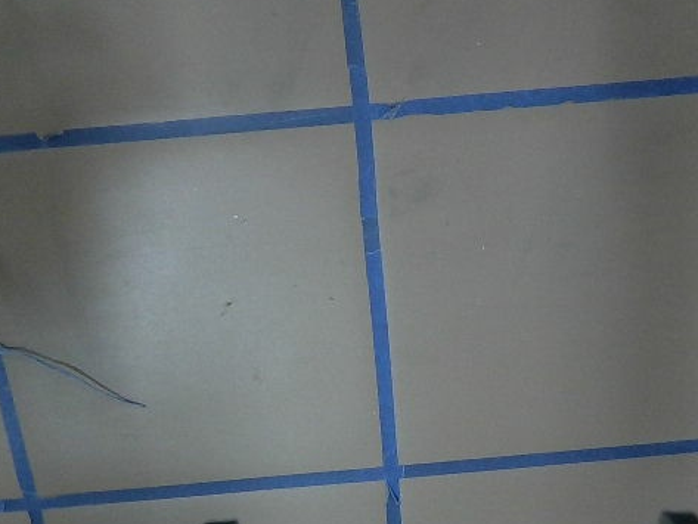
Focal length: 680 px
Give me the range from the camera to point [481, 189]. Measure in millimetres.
Around 416 mm.
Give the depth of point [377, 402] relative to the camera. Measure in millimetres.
Around 453 mm.
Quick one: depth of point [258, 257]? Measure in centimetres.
Around 43.1 cm.
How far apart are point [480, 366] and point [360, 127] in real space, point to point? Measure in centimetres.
Around 17.3 cm.
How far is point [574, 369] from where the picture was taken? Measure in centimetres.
Around 44.3 cm.
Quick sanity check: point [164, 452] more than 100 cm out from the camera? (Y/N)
N.
